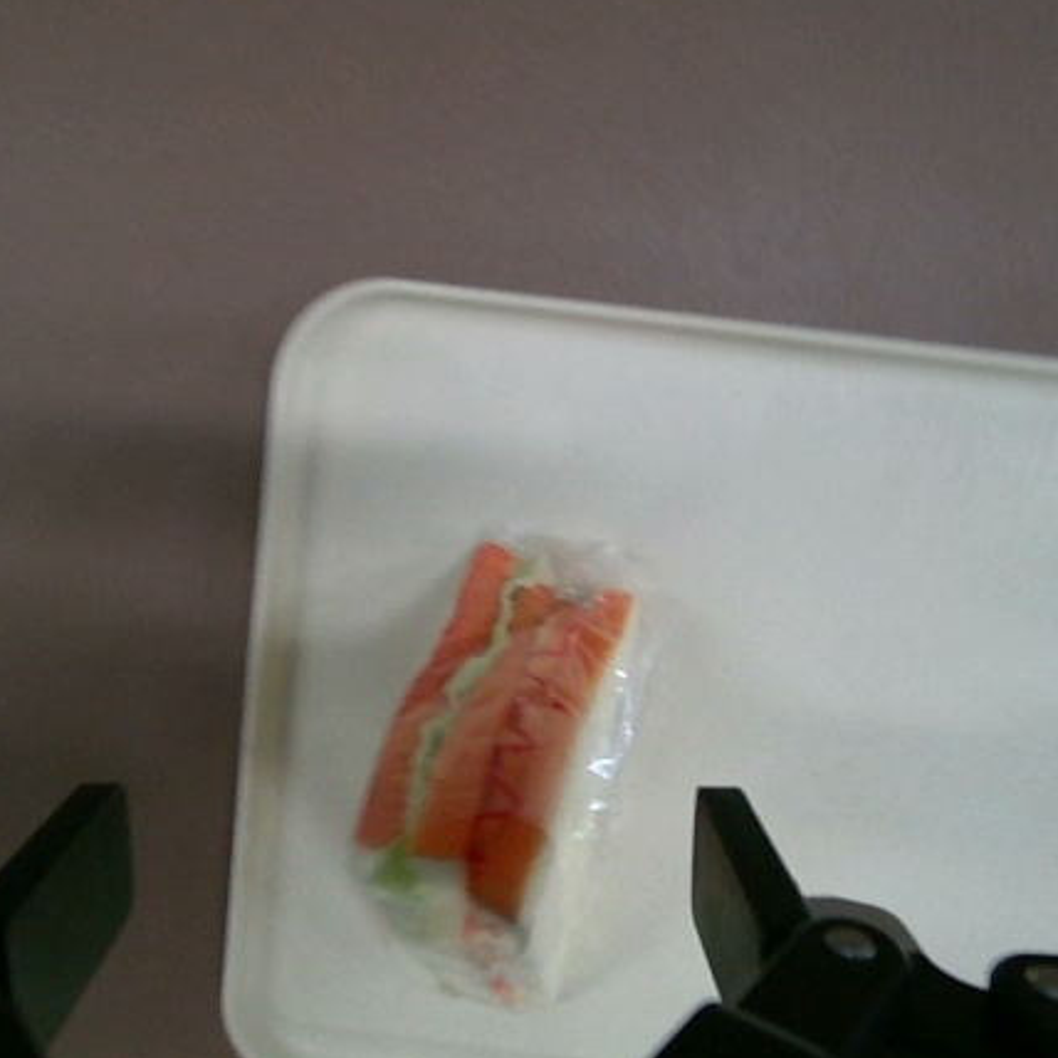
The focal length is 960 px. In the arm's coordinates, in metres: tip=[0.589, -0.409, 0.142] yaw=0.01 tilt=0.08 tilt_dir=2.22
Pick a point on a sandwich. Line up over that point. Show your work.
Sandwich: pixel (505, 797)
Where the gripper would land: (463, 646)
Gap right in the picture ≈ 0.013 m
Gap up in the picture ≈ -0.021 m
Picture right, in the arm's axes = (cos(yaw), sin(yaw)) = (cos(0.01), sin(0.01)) = (1.000, 0.010)
Picture up, in the arm's axes = (-sin(yaw), cos(yaw)) = (-0.010, 1.000)
Move = gap right × picture right + gap up × picture up = 0.013 × (1.000, 0.010) + (-0.021) × (-0.010, 1.000) = (0.013, -0.021) m
Goal = tip + move = (0.589, -0.409) + (0.013, -0.021) = (0.602, -0.430) m
Distance to move = √(0.013² + (-0.021)²) = 0.025 m
Lined up before moving (within 0.02 m)? 0.025 ≥ 0.02, so no
